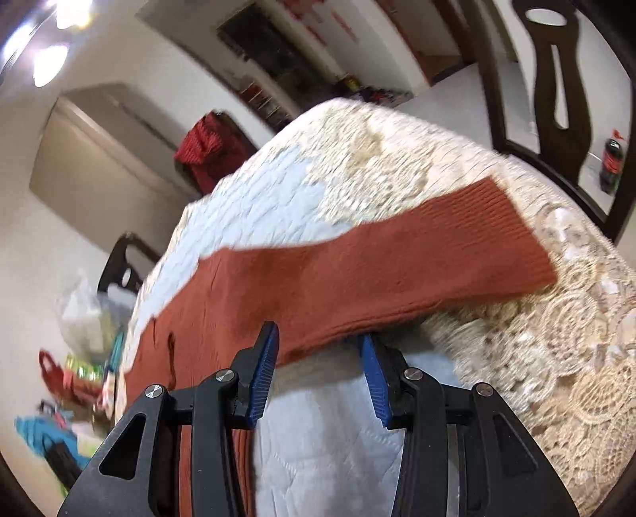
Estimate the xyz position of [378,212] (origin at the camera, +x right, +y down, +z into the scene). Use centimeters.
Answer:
(4.3, -3.7, 16.2)

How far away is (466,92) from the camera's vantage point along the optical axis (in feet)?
3.961

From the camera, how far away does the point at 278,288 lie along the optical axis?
170 millimetres

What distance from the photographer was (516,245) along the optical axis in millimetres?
89

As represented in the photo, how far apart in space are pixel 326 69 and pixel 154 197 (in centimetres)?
294.0

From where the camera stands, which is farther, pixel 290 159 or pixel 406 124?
pixel 290 159

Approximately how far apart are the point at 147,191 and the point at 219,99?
1.003m

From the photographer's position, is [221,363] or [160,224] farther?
[160,224]

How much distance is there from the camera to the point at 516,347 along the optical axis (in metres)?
0.072

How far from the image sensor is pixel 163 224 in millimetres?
1054

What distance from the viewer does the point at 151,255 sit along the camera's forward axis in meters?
0.781

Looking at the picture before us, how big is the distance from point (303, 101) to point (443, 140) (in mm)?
3788

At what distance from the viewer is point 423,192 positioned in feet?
0.483

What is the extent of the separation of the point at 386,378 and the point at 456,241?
0.268ft

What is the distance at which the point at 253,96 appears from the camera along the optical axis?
2.347m

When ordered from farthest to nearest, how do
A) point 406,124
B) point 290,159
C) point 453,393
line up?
point 290,159 → point 406,124 → point 453,393

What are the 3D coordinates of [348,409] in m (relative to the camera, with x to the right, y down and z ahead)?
(0.016, 0.071, 0.107)

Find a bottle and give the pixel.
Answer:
(612, 167)
